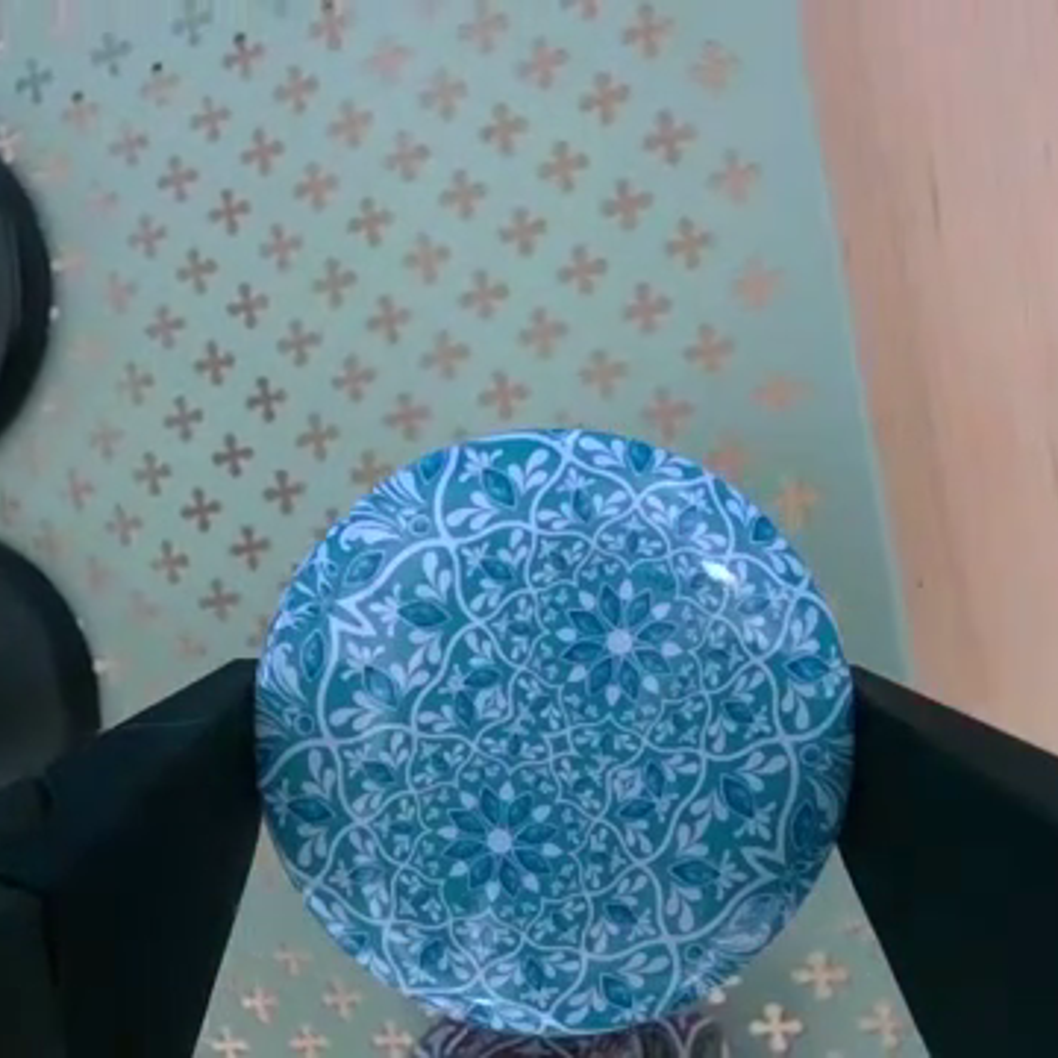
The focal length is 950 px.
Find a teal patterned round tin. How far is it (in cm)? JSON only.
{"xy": [553, 730], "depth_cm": 9.5}
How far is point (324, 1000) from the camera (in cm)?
16.8
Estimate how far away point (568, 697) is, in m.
0.095
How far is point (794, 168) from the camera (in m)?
0.138
